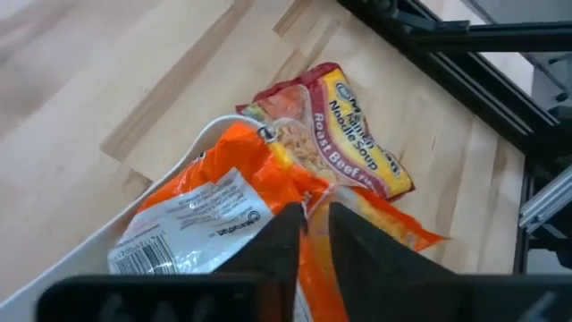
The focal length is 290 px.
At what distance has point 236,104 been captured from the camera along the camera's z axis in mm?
249

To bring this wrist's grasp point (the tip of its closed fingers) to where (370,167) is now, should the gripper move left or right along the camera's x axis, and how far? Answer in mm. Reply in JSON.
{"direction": "right", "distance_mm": 57}

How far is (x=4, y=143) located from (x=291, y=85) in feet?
0.650

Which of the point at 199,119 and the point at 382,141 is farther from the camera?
the point at 382,141

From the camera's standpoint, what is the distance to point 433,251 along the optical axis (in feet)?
0.929

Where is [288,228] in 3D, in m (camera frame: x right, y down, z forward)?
(0.000, 0.018, 0.082)

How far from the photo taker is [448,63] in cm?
35.2

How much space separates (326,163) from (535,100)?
363 mm

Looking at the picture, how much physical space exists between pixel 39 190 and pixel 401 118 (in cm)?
32.2

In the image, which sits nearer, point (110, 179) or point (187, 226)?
point (187, 226)

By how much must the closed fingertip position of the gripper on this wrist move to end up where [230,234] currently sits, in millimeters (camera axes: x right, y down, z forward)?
(-37, 13, 23)

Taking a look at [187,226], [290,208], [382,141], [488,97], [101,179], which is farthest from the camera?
[488,97]

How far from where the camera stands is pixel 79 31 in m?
0.217

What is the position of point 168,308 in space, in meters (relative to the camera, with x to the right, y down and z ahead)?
(-0.015, 0.018, 0.036)

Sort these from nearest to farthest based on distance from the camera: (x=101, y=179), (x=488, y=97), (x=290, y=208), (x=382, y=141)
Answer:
(x=290, y=208) → (x=101, y=179) → (x=382, y=141) → (x=488, y=97)

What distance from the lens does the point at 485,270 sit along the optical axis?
0.304 m

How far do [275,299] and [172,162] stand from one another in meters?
0.190

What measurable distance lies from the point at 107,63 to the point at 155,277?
0.237m

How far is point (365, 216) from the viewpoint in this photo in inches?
5.17

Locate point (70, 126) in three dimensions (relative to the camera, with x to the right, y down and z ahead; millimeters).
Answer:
(-150, -26, 196)

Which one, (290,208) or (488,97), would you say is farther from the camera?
(488,97)

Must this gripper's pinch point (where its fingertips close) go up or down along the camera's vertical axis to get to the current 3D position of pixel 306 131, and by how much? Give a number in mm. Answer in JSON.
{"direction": "up", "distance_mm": 44}

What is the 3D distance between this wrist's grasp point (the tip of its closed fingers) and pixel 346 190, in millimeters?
27

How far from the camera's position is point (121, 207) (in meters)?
0.194

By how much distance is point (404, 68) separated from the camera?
34.6cm

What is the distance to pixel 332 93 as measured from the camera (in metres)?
0.246

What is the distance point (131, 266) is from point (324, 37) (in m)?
0.279
